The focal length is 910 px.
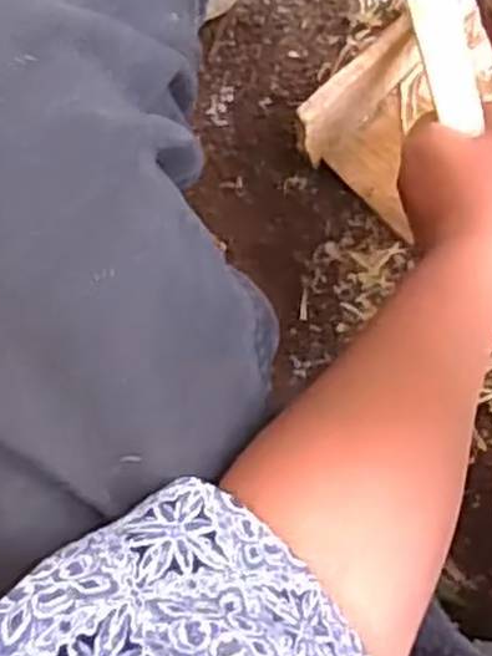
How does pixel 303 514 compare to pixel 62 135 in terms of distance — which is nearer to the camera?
pixel 62 135

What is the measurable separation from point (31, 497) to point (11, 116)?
0.348 ft

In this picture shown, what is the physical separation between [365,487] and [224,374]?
2.61 inches

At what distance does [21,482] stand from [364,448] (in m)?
0.12

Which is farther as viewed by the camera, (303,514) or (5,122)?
(303,514)

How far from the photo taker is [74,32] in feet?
0.92

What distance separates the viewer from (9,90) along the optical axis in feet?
0.82

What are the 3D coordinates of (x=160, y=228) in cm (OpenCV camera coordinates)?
(-2.7, -3.3, 29.8)

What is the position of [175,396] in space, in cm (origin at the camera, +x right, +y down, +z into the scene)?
(-2.2, 2.2, 30.5)

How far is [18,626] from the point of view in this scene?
0.786ft

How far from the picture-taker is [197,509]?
27.7cm

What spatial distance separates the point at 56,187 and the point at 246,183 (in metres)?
0.39

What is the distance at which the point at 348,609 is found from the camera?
298 mm

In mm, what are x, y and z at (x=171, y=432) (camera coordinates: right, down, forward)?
(-23, 33, 302)

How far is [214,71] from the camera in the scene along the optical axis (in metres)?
0.64

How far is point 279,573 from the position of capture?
27.9 cm

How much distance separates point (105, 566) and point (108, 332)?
66mm

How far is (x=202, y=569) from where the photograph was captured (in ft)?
0.86

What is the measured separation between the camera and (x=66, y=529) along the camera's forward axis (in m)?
0.28

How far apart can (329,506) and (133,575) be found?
7.7 centimetres
